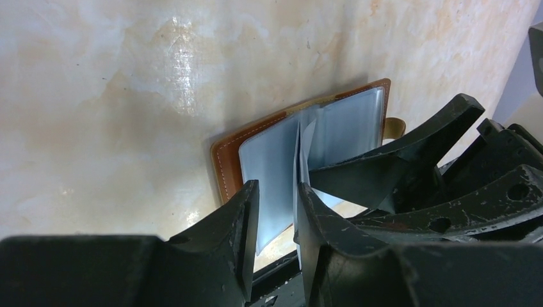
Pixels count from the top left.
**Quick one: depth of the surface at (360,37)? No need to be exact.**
That's 21 cm.

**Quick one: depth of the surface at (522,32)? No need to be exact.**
That's 49 cm.

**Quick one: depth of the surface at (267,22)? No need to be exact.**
That's 15 cm.

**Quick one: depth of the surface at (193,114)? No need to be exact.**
That's 14 cm.

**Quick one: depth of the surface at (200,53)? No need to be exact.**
That's 13 cm.

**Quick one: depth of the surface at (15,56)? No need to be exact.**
That's 9 cm.

